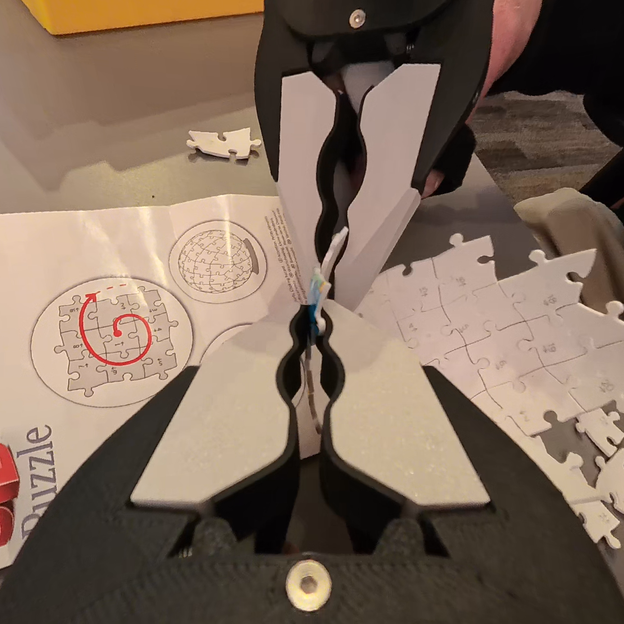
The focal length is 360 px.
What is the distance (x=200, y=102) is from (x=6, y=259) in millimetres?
157

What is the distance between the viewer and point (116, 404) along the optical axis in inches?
5.81

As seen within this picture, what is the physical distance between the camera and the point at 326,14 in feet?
0.465

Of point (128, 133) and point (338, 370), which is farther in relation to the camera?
point (128, 133)

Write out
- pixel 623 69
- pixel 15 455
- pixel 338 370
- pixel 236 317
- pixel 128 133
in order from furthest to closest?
pixel 623 69 → pixel 128 133 → pixel 236 317 → pixel 15 455 → pixel 338 370

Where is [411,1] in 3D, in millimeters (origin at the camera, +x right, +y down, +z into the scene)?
(34, -104, 130)

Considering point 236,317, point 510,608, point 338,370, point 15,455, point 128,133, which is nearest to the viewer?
point 510,608

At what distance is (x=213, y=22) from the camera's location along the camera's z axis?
29.9 centimetres

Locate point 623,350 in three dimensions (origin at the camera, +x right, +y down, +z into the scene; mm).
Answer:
(126, 16, 145)

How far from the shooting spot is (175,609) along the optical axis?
4.4 cm

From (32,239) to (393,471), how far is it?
0.625ft

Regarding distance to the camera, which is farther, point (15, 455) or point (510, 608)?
point (15, 455)

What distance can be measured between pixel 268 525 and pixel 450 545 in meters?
0.108

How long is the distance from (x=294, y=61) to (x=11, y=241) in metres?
0.148

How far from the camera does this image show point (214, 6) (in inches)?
11.46

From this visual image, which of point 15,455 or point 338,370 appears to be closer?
point 338,370

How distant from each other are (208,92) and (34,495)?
0.833ft

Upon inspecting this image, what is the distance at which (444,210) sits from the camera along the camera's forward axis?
27.4 centimetres

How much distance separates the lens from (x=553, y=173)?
1849mm

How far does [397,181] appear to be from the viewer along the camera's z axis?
0.138 meters

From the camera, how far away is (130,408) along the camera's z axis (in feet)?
0.486

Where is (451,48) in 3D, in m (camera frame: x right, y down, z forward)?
(0.047, -0.088, 0.128)

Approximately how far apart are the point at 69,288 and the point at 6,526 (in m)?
0.096
